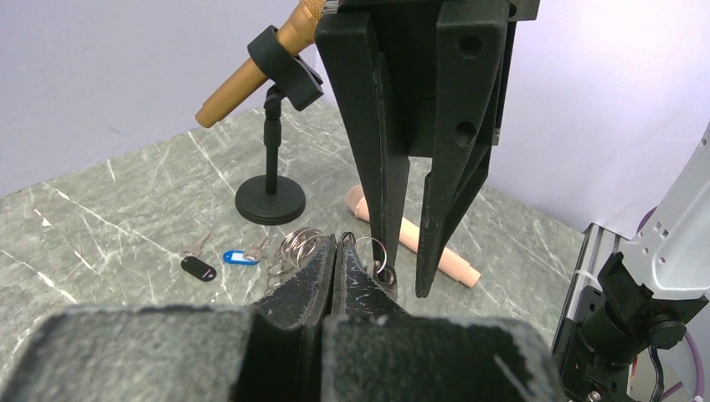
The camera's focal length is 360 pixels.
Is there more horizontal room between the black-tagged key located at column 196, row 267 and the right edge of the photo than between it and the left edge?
yes
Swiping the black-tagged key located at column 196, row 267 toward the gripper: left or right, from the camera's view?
right
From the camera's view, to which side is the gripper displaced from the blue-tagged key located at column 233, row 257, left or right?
right
